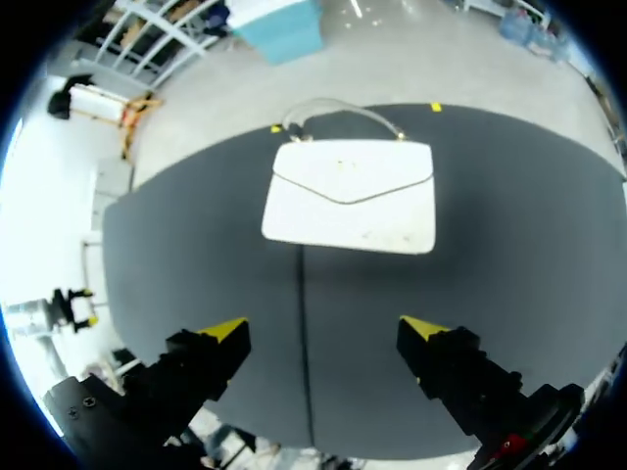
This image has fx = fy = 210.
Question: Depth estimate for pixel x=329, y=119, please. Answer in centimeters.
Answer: ~28.8 cm

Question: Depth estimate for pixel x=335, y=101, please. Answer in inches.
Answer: ~11.5 in

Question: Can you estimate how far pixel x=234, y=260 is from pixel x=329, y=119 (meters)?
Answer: ~0.281 m

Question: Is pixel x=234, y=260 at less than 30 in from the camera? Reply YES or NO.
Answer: YES

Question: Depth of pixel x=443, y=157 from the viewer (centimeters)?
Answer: ~24.0 cm

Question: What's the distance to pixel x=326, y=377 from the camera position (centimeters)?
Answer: ~28.5 cm

